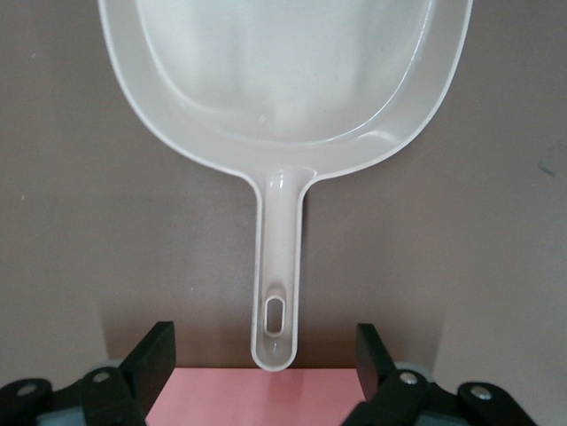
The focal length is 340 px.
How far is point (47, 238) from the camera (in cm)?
29.1
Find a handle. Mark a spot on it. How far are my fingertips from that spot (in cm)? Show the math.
Where the fingertips would meet: at (264, 346), depth ≈ 16.4 cm
Handle: at (282, 191), depth ≈ 22.6 cm
Forward = object depth - fingertip depth = 22.6 - 16.4 = 6.2 cm
Right of the fingertips ≈ 0.8 cm
Down from the fingertips ≈ -7.9 cm
Distance = sqrt(forward^2 + right^2 + down^2) = sqrt(6.2^2 + 0.8^2 + (-7.9)^2) = 10.1 cm
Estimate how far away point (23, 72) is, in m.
0.245
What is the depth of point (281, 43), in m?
0.243
